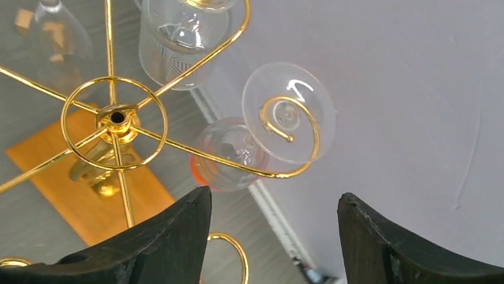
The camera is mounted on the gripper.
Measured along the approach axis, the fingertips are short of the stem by 16.4cm.
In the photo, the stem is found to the left of the gripper.
